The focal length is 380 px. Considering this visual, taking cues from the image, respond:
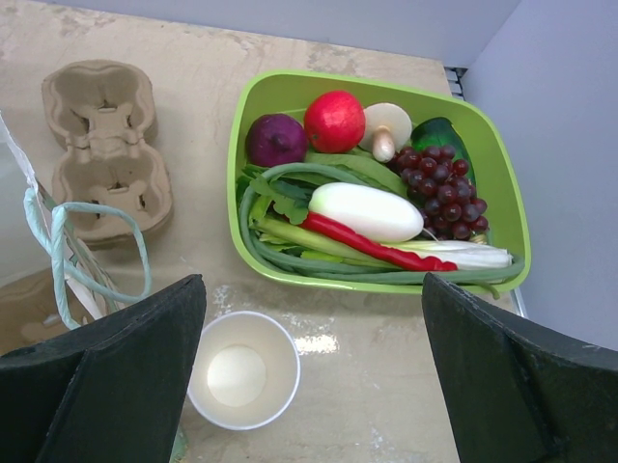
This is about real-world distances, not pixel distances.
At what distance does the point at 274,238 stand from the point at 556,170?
400 mm

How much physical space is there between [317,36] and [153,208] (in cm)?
40.8

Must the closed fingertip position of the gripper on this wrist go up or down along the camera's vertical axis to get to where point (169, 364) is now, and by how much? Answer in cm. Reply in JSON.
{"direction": "down", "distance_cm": 2.0}

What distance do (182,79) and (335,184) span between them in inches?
11.15

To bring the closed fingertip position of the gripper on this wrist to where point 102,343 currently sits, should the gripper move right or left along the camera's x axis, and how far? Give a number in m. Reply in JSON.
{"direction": "left", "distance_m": 0.044}

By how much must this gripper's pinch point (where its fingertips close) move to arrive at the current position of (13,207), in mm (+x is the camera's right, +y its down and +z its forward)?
(-199, -37, 98)

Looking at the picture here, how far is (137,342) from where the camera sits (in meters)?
0.092

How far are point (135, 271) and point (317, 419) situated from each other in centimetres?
25.0

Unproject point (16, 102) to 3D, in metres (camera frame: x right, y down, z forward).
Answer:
(-0.362, -0.163, 0.453)

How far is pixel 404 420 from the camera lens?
41.7 cm

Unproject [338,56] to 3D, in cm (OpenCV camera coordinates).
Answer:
(3.6, -29.7, 62.0)

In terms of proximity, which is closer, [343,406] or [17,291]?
[17,291]

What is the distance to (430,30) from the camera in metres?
0.622

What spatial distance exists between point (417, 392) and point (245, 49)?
0.535 metres

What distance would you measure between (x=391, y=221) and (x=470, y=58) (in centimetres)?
45.0

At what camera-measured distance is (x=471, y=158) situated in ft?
1.778

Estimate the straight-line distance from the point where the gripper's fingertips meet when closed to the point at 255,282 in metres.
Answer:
0.298

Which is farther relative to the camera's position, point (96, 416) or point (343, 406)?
point (343, 406)

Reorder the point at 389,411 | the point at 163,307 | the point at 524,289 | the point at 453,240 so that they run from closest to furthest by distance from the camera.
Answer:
the point at 163,307, the point at 389,411, the point at 453,240, the point at 524,289

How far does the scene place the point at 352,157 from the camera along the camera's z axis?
48.1 centimetres

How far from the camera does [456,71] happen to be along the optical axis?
0.707m

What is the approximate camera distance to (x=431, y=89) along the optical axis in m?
0.642

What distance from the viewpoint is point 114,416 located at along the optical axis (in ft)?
0.269

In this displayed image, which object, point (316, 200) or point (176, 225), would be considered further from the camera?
point (176, 225)

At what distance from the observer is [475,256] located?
42.2 centimetres

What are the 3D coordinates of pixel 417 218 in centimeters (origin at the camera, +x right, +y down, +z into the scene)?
(11.3, -2.1, 42.7)

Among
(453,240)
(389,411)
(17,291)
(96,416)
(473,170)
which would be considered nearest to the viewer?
(96,416)
